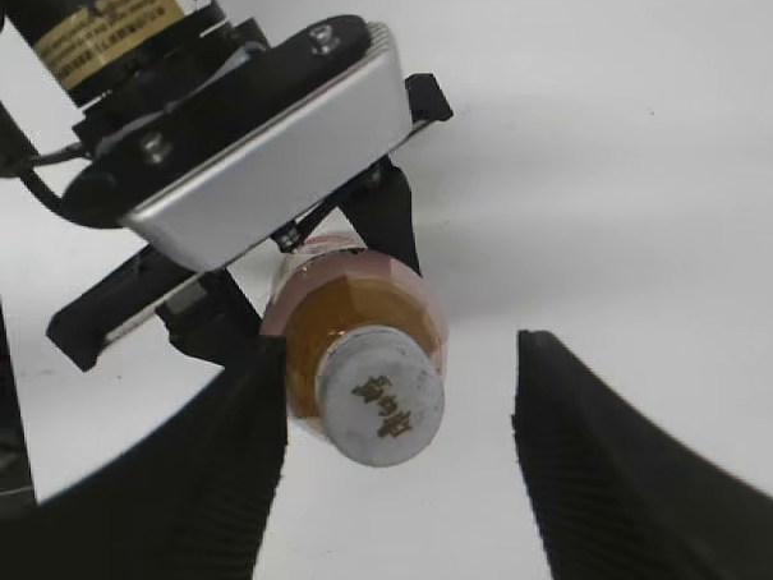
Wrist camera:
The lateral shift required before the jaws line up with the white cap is 5mm to the left.
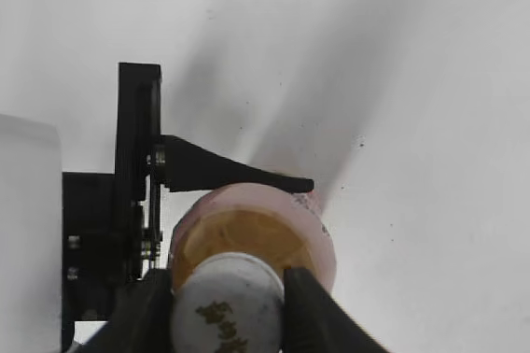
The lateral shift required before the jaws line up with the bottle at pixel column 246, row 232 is 5mm to the right.
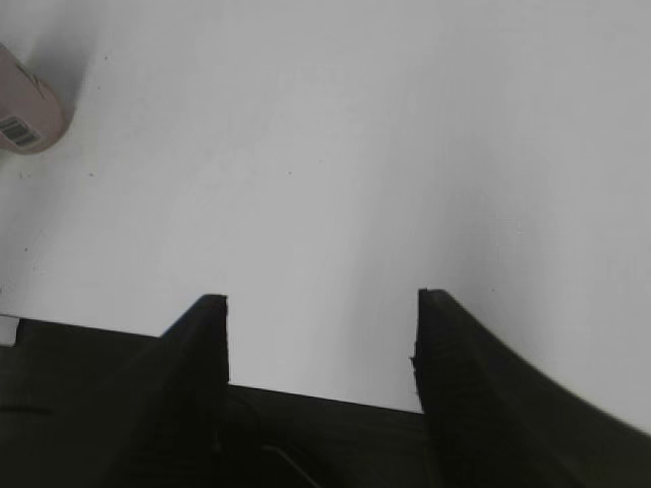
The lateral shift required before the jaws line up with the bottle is 219mm to the left.
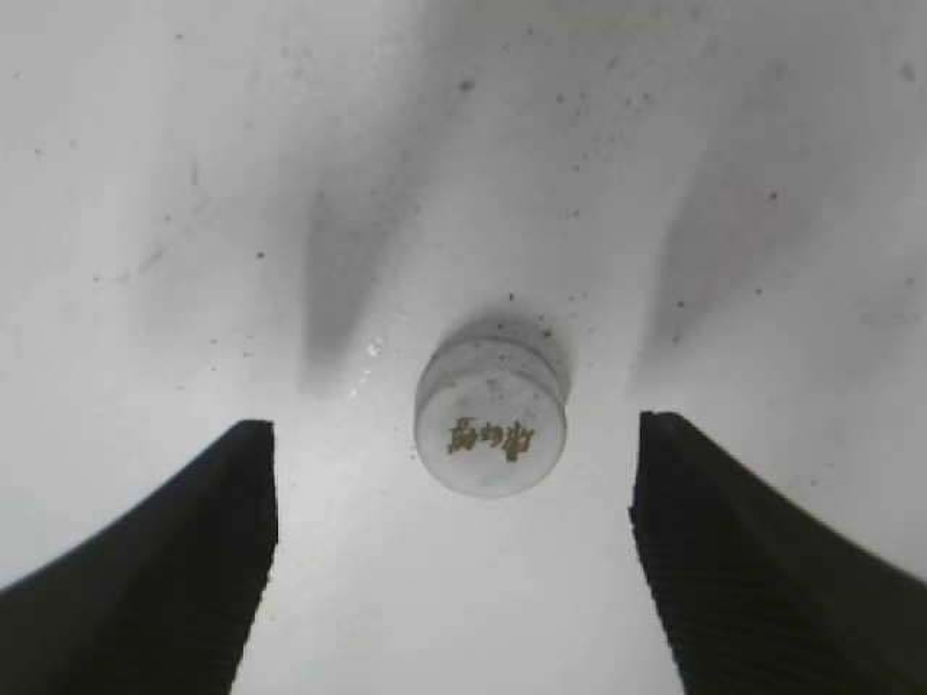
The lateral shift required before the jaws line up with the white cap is 6mm to the right.
